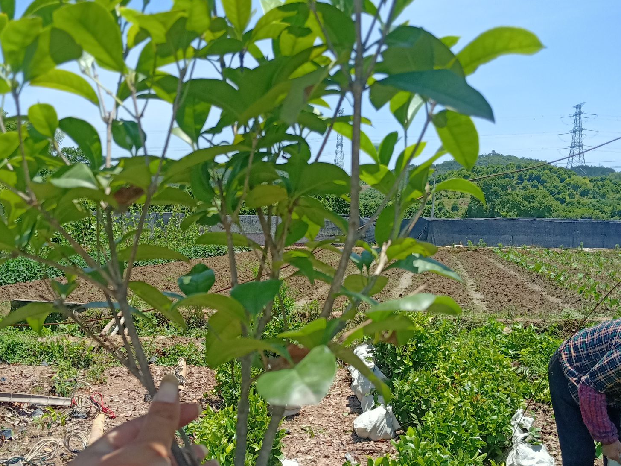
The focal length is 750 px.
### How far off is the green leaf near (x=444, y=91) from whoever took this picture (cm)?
approx. 59.1 cm

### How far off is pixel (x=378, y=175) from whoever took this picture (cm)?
approx. 81.2 cm

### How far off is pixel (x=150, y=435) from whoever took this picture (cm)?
approx. 68.7 cm

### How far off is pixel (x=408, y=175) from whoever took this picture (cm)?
approx. 77.7 cm

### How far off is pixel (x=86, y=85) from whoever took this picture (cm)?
approx. 71.7 cm

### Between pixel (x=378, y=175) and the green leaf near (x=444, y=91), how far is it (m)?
approx. 0.225 m

